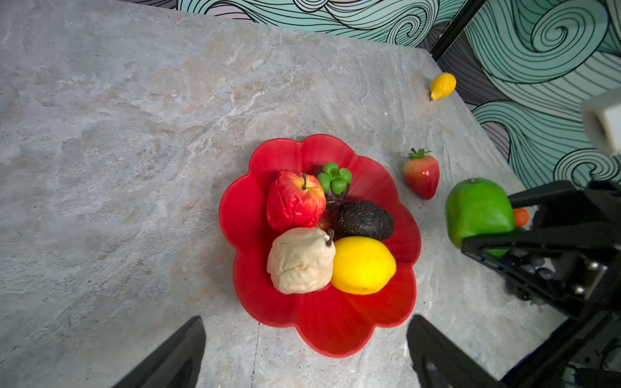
What does the red flower-shaped fruit bowl measure across, in centimetres? Answer in JSON.
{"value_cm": 24.7}
Give me the depth of the small yellow lemon at (365, 265). Give it in centimetres. Answer in JSON.
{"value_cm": 24.0}
Please tell me whether the avocado at (363, 219) or the small yellow fruit at (445, 82) is farther from the camera. Answer in JSON.
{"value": "small yellow fruit"}
